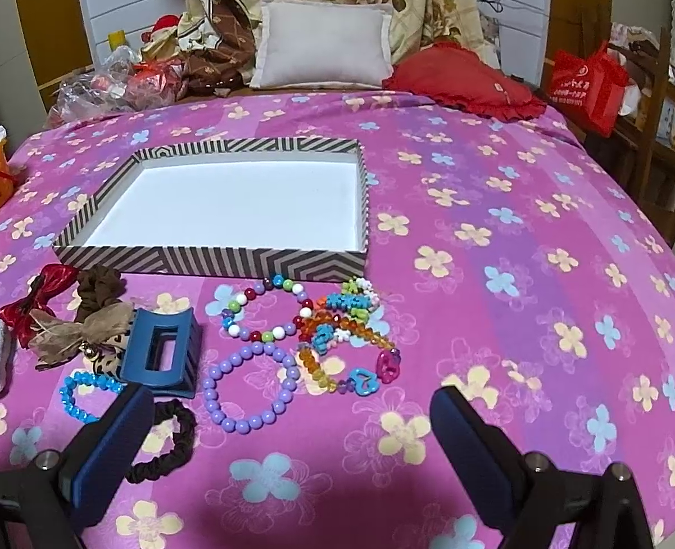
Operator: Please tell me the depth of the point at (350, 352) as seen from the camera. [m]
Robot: Approximately 0.249 m
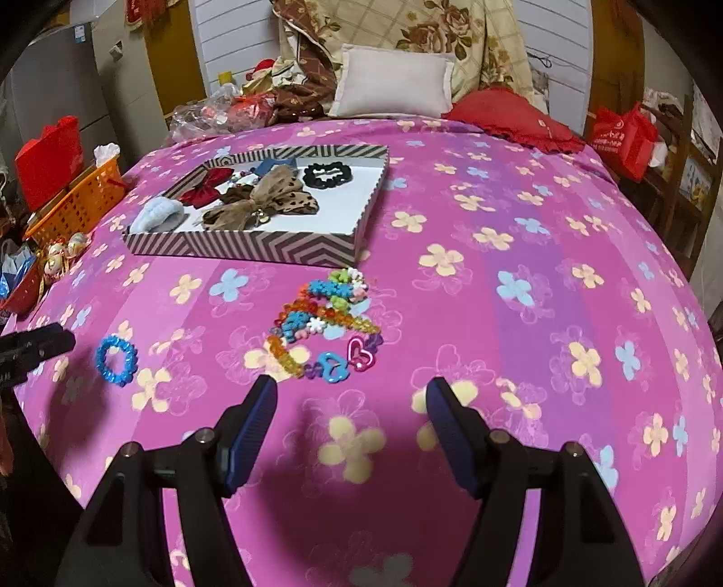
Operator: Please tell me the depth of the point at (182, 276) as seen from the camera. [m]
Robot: Approximately 0.252 m
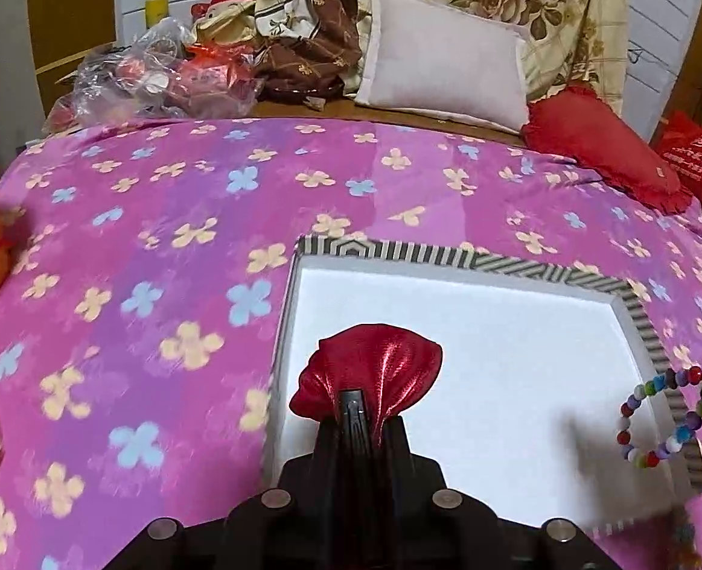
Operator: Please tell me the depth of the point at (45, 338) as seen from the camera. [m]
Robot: Approximately 0.240 m
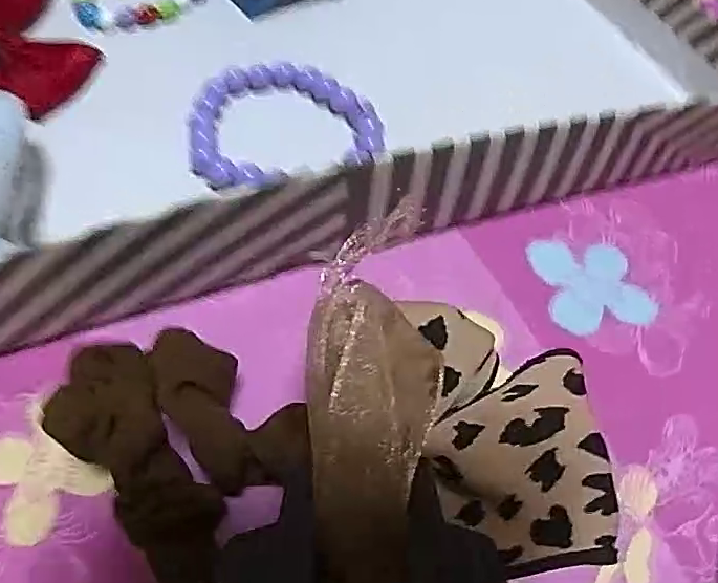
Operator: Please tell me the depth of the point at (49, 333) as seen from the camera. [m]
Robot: Approximately 0.159 m
